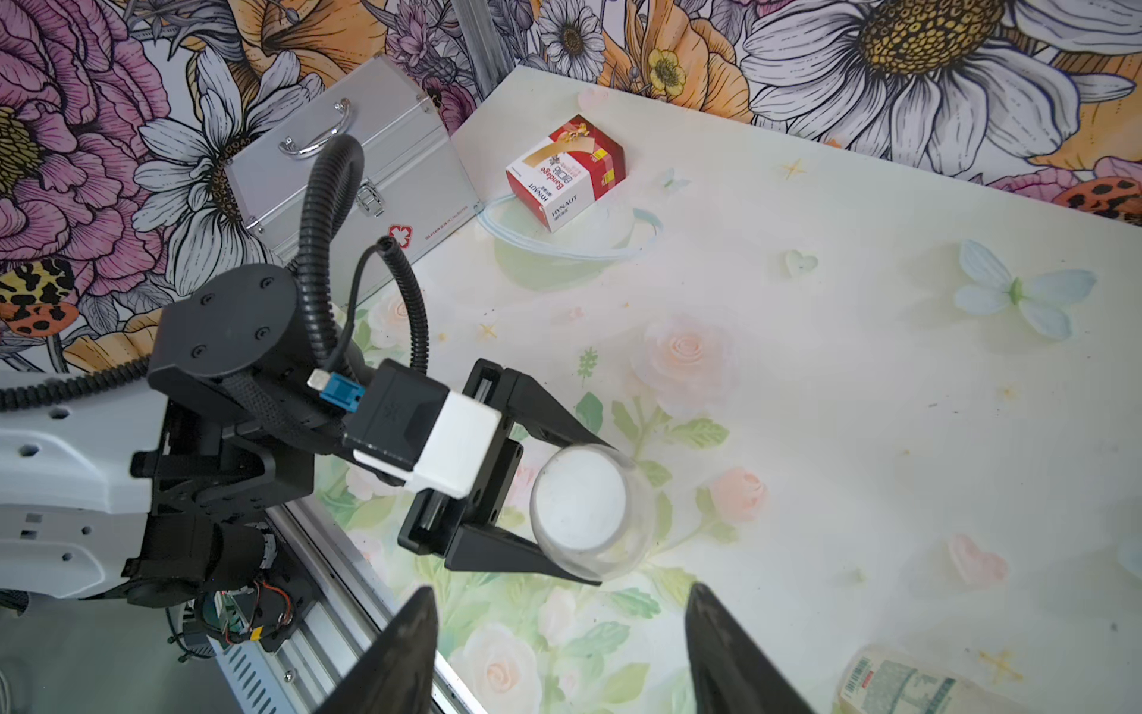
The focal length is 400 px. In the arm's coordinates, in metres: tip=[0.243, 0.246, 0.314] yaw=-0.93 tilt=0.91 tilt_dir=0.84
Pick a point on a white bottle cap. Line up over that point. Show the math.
White bottle cap: pixel (580, 497)
Spot straight below the gripper: (642, 578)
Offset right in the image ≈ -0.007 m
Offset up in the image ≈ 0.031 m
Image right, in the arm's axes = (cos(yaw), sin(yaw)) = (cos(-0.93), sin(-0.93)) = (0.598, -0.802)
Image up, in the arm's axes = (-sin(yaw), cos(yaw)) = (0.802, 0.598)
Move = offset right * image right + offset up * image up = -0.007 * (0.598, -0.802) + 0.031 * (0.802, 0.598) = (0.021, 0.024) m
Goal = tip + move = (0.243, 0.246) + (0.021, 0.024) = (0.264, 0.270) m
Length of the move = sqrt(0.021^2 + 0.024^2) = 0.032 m
Lined up before the move (within 0.02 m)? 0.032 >= 0.02, so no
